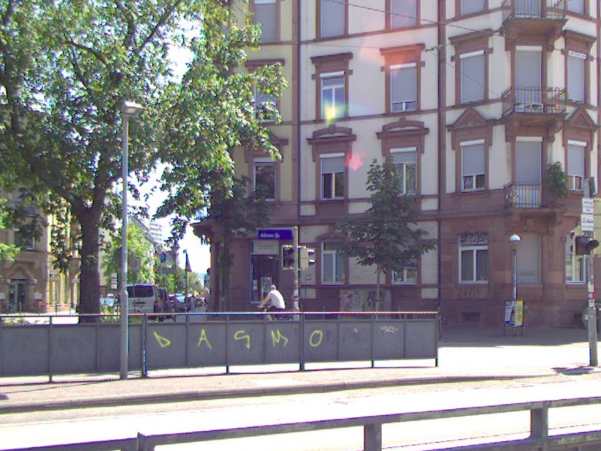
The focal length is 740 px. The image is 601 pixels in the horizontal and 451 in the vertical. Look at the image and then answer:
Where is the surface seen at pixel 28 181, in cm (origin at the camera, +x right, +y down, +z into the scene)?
(-746, -114, 2064)

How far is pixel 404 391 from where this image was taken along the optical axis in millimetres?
10613

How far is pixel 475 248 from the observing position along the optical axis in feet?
102

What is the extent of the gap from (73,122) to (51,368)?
10.9 meters

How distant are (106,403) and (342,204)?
82.1 ft

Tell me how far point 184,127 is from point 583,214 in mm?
8711

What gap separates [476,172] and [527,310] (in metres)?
7.17

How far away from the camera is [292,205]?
3449 centimetres

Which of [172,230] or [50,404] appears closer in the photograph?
[50,404]

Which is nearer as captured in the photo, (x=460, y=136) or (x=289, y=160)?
(x=460, y=136)

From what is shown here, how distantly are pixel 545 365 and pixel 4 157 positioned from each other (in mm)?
13609

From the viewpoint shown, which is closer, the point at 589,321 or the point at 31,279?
the point at 589,321

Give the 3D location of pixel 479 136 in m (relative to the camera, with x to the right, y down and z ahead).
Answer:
(7.45, -3.54, 30.93)

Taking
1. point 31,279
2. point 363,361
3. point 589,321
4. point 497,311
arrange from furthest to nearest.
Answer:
point 31,279 > point 497,311 > point 589,321 > point 363,361

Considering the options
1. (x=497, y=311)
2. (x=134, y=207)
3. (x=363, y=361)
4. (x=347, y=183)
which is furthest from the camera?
(x=347, y=183)

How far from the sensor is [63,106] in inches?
778

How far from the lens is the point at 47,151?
18392mm

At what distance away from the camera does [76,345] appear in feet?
36.8

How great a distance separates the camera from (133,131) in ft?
62.3

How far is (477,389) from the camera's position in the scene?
10.8m

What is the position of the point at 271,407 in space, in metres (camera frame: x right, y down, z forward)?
(-0.35, 2.19, 9.17)

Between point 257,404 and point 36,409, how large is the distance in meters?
2.68

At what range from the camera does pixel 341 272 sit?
33476 millimetres
